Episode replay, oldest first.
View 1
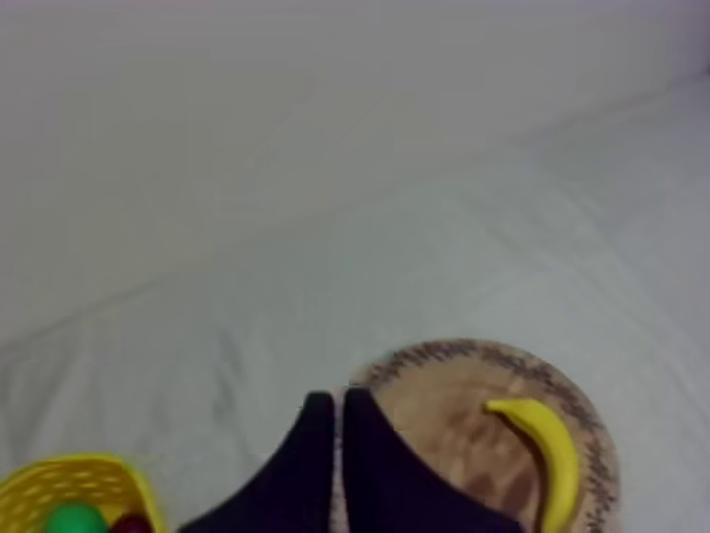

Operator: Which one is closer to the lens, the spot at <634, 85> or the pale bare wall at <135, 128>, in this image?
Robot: pale bare wall at <135, 128>
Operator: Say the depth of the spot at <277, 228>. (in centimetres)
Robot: 67.4
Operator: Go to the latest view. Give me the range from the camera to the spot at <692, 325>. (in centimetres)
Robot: 59.0
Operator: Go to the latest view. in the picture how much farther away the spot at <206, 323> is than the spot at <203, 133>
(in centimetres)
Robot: 10.9
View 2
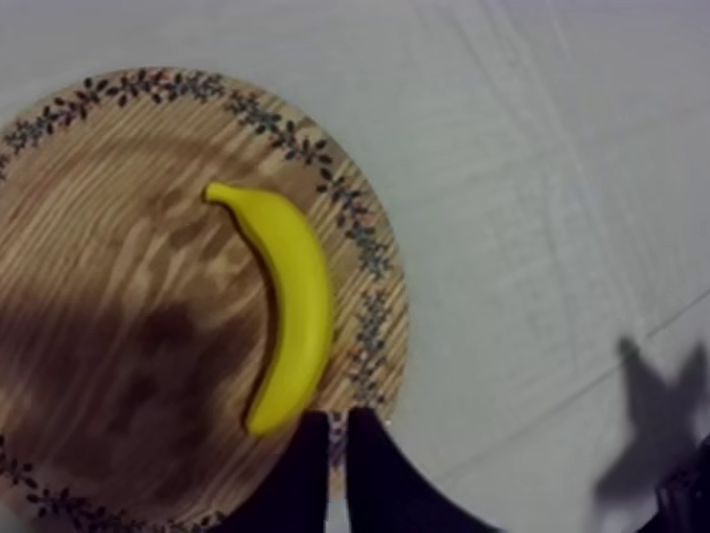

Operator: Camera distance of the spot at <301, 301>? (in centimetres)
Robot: 32.9
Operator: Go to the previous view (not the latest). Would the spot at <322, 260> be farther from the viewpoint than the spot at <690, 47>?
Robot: no
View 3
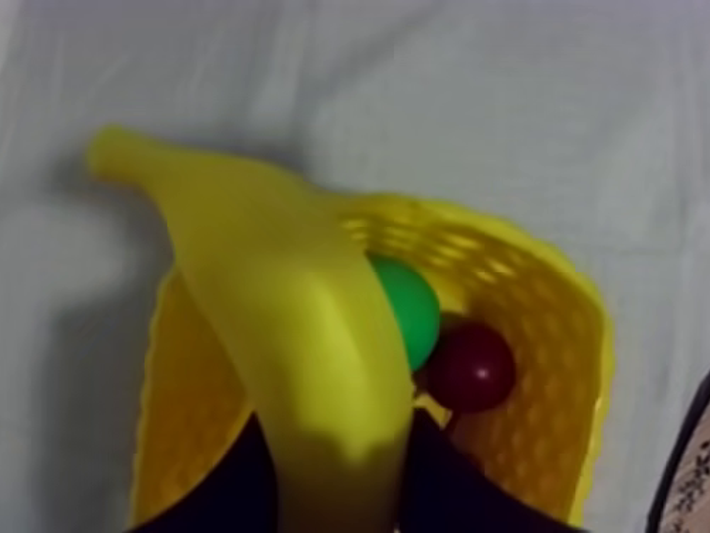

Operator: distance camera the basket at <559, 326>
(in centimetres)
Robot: 23.0
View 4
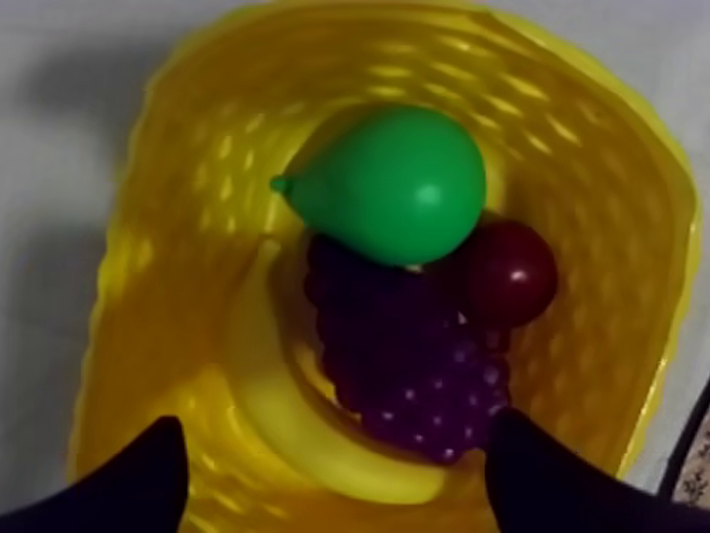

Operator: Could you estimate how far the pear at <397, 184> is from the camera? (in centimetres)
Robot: 19.9
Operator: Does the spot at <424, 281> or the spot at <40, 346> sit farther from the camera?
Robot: spot at <40, 346>
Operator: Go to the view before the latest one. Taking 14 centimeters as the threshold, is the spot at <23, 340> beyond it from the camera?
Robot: yes
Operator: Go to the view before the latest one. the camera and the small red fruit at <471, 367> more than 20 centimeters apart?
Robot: yes
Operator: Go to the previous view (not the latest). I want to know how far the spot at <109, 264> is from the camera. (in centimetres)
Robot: 31.8
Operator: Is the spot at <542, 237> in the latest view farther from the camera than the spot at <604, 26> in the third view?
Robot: no
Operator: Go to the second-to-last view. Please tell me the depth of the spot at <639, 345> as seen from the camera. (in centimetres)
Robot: 31.2
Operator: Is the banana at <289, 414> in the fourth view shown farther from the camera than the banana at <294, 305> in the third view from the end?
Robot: no
